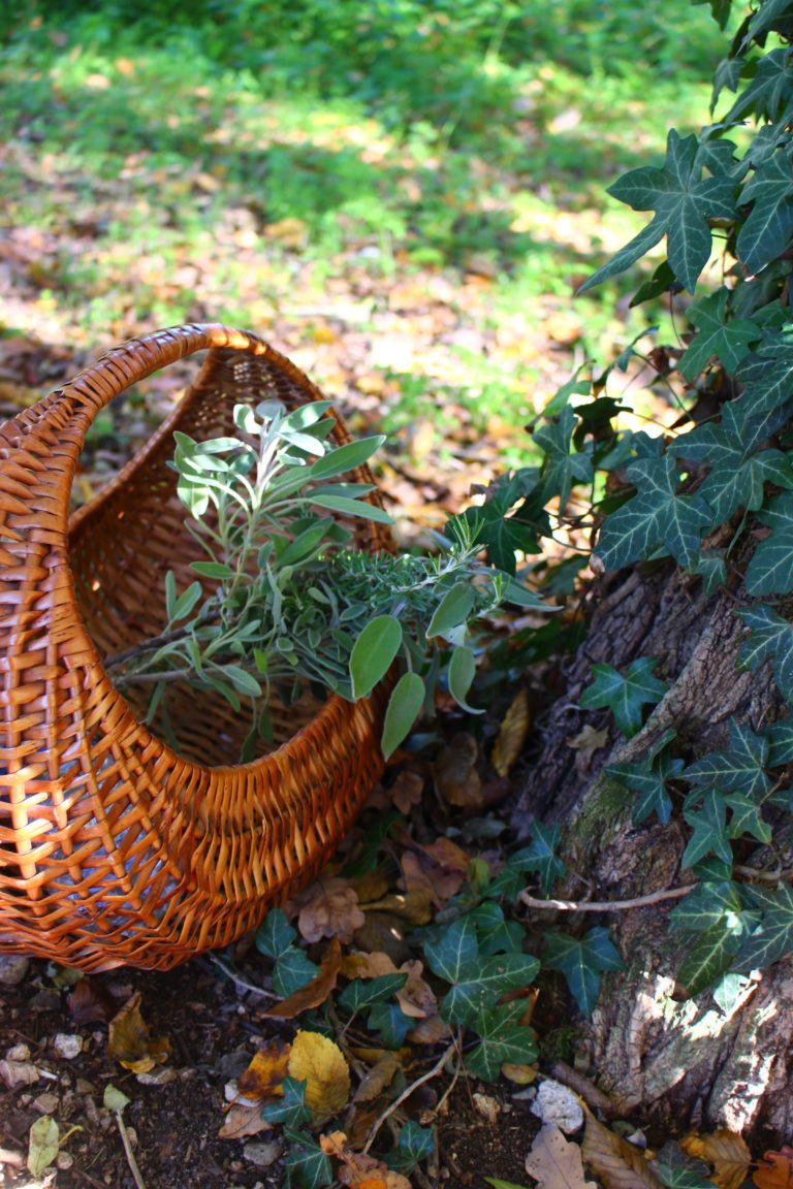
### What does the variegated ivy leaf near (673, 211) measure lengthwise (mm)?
98

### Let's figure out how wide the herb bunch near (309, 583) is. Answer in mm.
184

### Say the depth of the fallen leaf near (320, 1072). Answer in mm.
927

